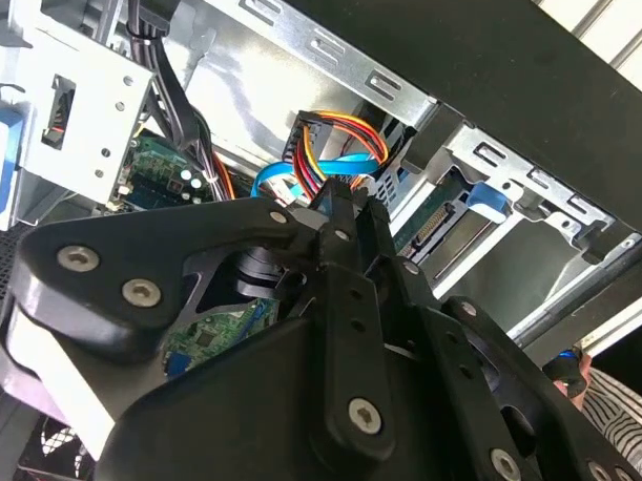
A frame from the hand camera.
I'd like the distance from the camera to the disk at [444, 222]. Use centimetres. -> 18.4 centimetres
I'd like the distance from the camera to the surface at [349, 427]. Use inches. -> 2.4 inches
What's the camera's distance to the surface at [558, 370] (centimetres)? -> 42.9 centimetres
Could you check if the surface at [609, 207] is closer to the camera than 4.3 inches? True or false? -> false
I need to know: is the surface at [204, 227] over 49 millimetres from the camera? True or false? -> true
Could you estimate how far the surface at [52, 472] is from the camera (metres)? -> 0.312 metres
